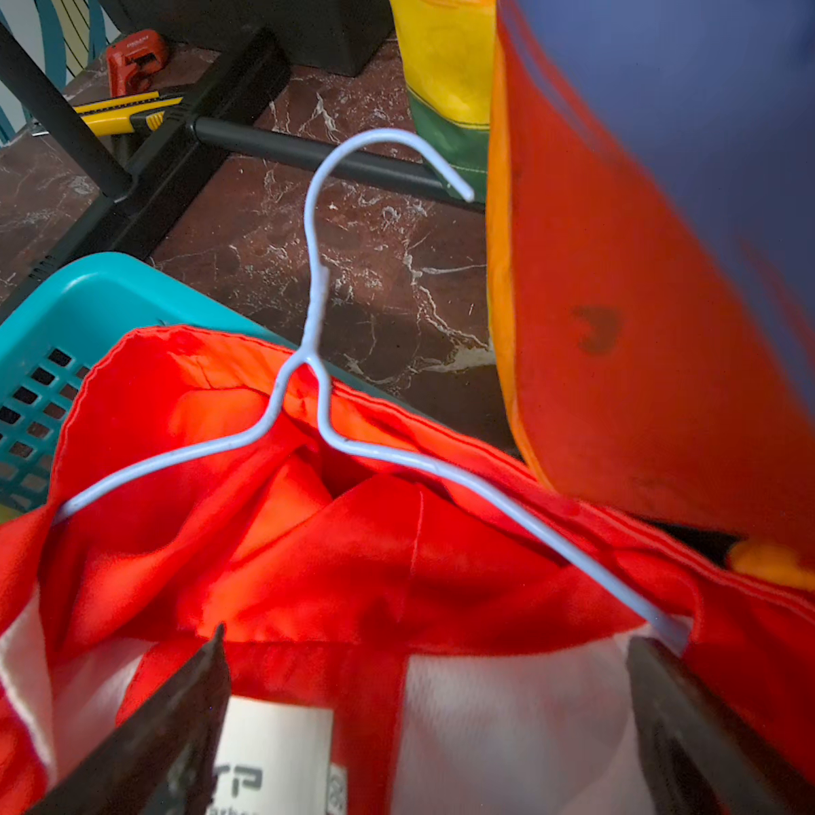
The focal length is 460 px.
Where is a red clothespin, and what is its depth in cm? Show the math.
Pixel: (140, 55)
Edges: (108, 67), (169, 56)
Span in the image = √((169 − 108)² + (67 − 56)²) = 62 px
Actual span ≈ 6.0 cm
Depth = focal length × actual span ÷ span in the image = 460 × 6.0 ÷ 62 = 44.5 cm
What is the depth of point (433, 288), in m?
0.31
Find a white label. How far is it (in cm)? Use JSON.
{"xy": [272, 756], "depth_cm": 10.9}
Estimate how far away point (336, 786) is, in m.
0.11
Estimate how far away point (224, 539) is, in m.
0.14
